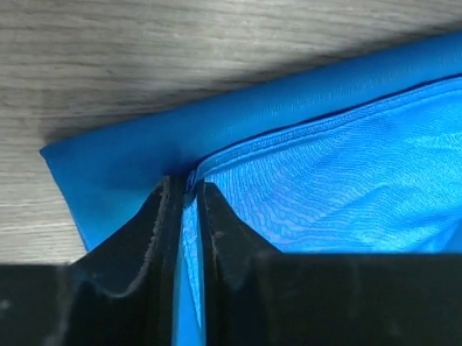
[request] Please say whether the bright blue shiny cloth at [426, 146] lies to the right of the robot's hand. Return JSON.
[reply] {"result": true}
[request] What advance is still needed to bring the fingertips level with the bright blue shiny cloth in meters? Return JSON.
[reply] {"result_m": 0.033}
